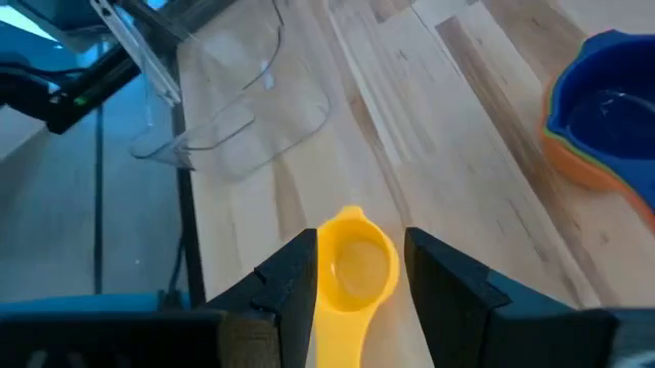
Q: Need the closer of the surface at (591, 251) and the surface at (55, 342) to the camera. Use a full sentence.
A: Of the surface at (55, 342) and the surface at (591, 251), the one nearer the lens is the surface at (55, 342).
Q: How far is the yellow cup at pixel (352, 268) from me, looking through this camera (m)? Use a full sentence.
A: Looking through the camera, the yellow cup at pixel (352, 268) is about 0.276 meters away.
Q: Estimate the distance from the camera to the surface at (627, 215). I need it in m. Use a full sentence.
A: From the viewpoint of this photo, the surface at (627, 215) is 0.213 meters away.
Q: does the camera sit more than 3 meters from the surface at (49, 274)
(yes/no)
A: No
